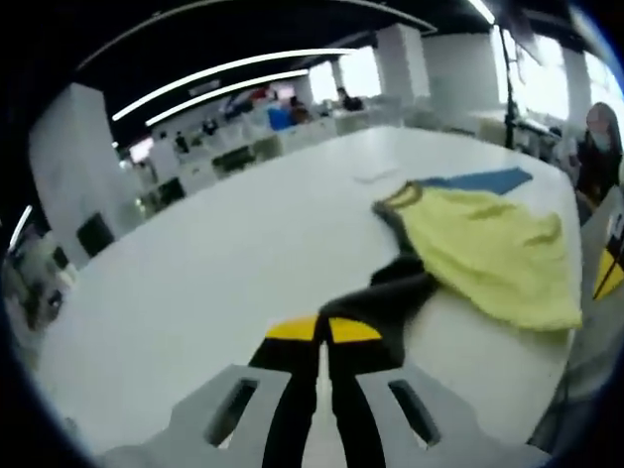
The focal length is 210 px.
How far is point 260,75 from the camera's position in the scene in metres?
4.59

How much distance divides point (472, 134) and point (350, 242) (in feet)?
15.73

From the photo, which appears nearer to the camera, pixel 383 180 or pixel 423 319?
pixel 423 319

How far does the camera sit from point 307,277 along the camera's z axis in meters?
0.31

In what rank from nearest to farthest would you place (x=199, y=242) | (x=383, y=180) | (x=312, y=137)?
(x=199, y=242), (x=383, y=180), (x=312, y=137)

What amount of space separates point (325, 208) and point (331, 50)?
581.2 cm

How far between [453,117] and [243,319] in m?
5.12

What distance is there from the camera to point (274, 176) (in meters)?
0.74

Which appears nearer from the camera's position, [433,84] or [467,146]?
[467,146]

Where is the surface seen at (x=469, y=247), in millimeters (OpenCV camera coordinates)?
(248, 23, 266)

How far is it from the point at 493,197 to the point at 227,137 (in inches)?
90.51

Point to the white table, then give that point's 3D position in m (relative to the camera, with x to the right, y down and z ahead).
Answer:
[213,264], at (-0.197, 0.061, 0.390)

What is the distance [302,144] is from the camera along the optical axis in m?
2.29

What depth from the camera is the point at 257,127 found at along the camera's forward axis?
2.14m

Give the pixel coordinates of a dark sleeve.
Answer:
[392, 293]

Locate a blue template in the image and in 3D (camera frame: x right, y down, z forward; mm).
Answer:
(486, 180), at (467, -140, 410)

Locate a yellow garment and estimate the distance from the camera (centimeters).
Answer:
(486,249), 25.0 centimeters

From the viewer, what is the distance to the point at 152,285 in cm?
37.1

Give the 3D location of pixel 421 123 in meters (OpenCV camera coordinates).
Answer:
(1.794, -1.830, 2.814)

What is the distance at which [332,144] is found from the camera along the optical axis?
0.98 metres

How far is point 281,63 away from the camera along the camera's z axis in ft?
14.92
